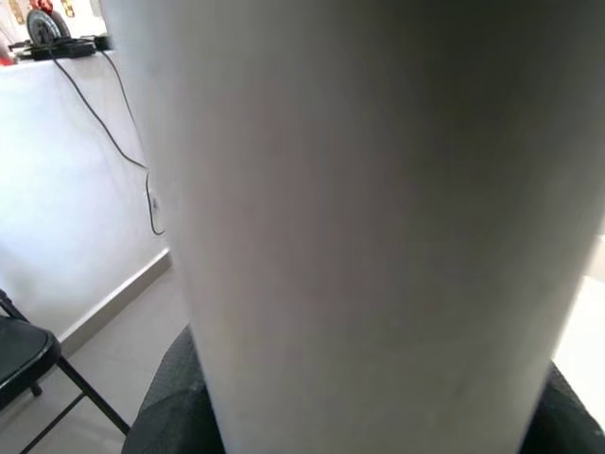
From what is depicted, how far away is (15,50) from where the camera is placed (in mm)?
895

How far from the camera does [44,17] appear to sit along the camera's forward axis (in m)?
0.877

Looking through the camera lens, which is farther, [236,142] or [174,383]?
[174,383]

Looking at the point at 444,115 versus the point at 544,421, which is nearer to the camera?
the point at 444,115

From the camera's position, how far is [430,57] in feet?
0.132

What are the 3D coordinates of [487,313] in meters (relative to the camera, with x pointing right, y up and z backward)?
(0.025, -0.012, -0.053)

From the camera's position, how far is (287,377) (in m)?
0.060

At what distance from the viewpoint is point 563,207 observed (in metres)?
0.048

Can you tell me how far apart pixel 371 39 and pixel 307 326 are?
1.50 inches

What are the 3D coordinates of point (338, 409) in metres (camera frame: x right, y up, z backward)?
(0.005, -0.029, -0.061)

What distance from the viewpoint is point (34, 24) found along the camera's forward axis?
88.3 cm

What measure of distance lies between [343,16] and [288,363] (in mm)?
48

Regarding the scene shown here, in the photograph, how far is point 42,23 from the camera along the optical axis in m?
0.881

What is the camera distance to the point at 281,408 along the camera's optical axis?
0.206ft

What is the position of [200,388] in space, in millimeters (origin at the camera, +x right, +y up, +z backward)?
(-19, -29, -68)

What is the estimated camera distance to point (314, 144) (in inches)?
1.78

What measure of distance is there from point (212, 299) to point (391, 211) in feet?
0.102

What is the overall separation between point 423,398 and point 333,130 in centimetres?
4.3
